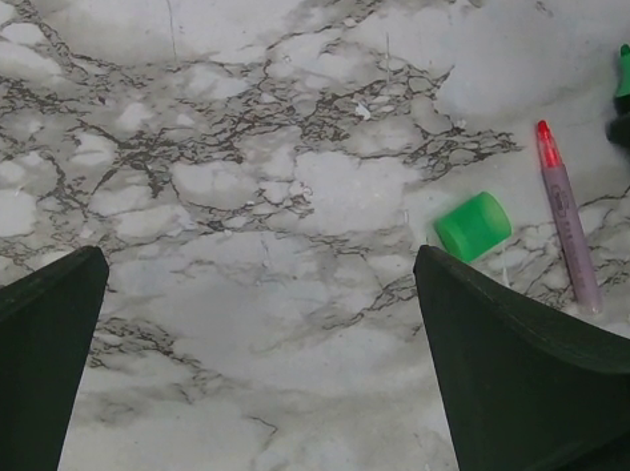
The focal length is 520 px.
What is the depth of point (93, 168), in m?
0.24
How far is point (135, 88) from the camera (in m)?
0.24
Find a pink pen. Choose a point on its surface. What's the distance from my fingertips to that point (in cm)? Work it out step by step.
Where the fingertips would meet: at (260, 259), depth ≈ 14.9 cm
Pink pen: at (565, 212), depth ≈ 27.5 cm
Forward = object depth - fingertip depth = 27.5 - 14.9 = 12.6 cm
Right of the fingertips ≈ 15.6 cm
Down from the fingertips ≈ -0.9 cm
Total distance = √(forward² + right² + down²) = √(12.6² + 15.6² + (-0.9)²) = 20.1 cm
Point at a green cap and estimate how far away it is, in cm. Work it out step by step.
Location: (476, 225)
Edge pixels: (460, 207), (487, 249)
Size in the image = √((487 - 460)² + (249 - 207)²) = 50 px
Actual size ≈ 2.5 cm
Depth = focal length × actual size / size in the image = 520 × 2.5 / 50 = 26.0 cm
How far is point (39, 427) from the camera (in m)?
0.11
